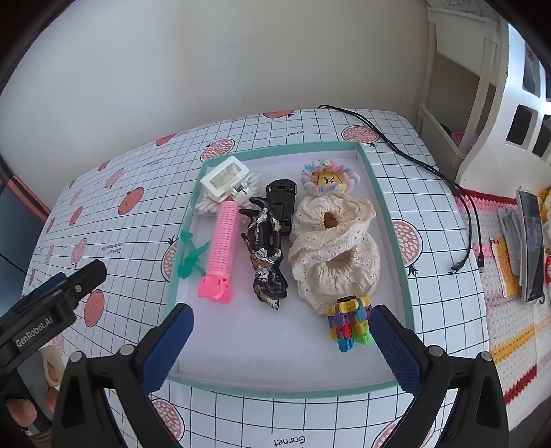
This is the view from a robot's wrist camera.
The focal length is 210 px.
A string stretched from the spot at (333, 328) to the spot at (210, 212) would measure 7.4 inches.
In camera coordinates, the spot at (210, 212) has a depth of 9.7 inches.
The estimated depth of the spot at (196, 317) from the camera is 8.2 inches.
A string stretched from the spot at (196, 317) to the spot at (367, 212) would measure 8.0 inches.
